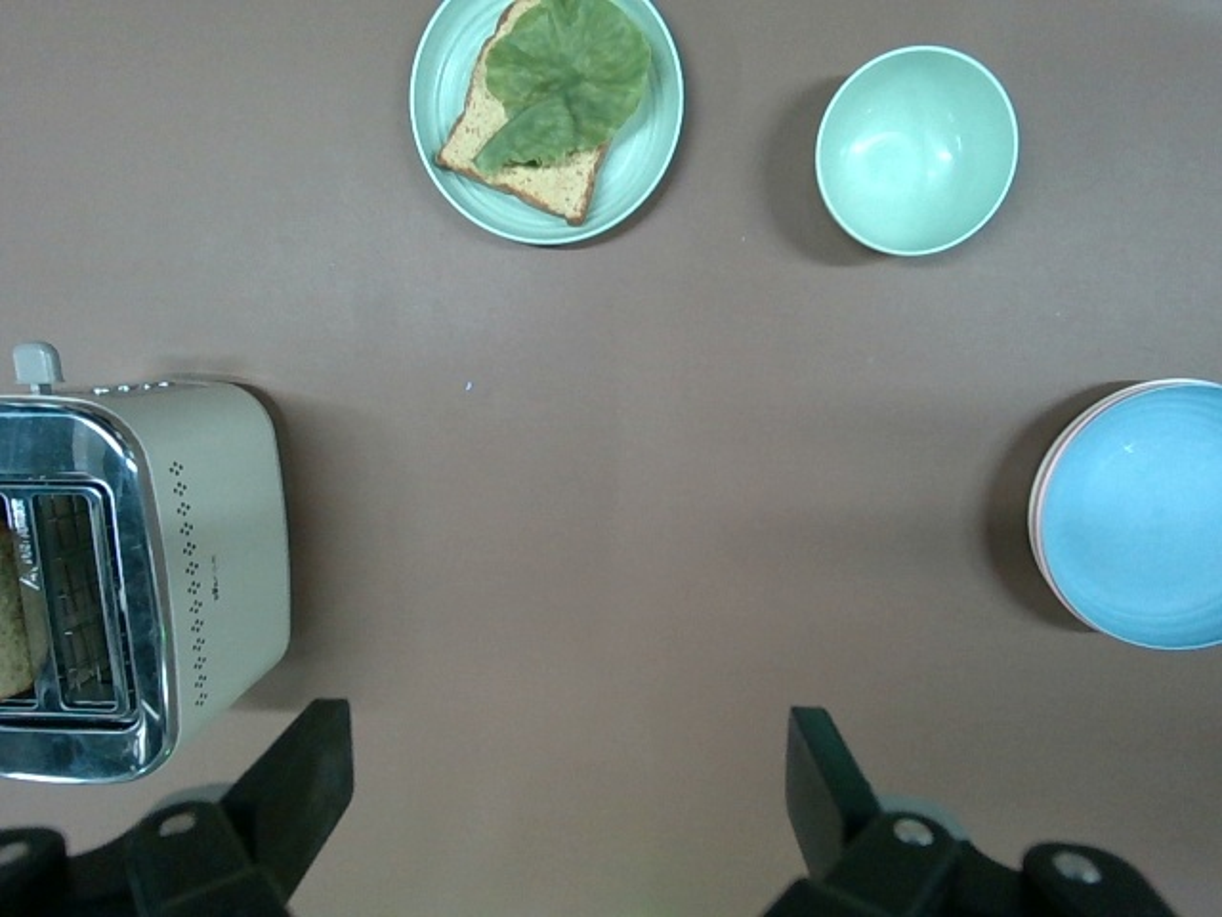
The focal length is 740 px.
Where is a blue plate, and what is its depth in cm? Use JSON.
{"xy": [1127, 497], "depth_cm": 56.5}
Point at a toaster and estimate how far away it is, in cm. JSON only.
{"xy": [142, 495], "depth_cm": 44.0}
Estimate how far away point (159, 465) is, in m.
0.45
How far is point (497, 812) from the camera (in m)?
0.66
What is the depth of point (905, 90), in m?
0.51
